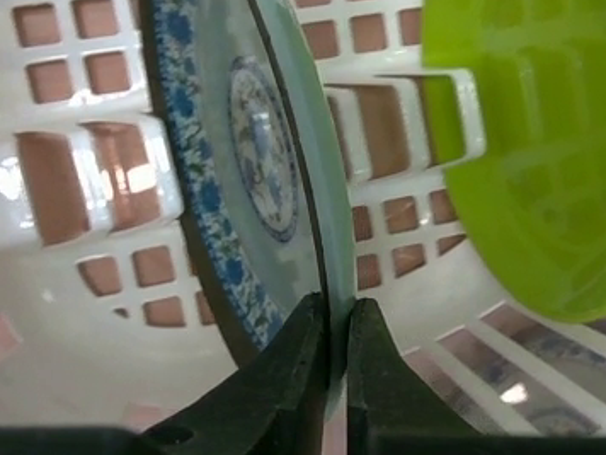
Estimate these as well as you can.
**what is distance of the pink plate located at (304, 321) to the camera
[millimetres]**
No pink plate in view, so I can't say.

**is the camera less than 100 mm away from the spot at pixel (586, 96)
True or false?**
false

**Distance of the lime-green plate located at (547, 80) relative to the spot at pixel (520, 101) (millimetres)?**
19 mm

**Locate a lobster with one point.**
I can't answer that: there isn't a lobster in the photo.

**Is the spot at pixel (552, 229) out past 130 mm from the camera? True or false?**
true

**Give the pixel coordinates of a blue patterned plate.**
(215, 149)

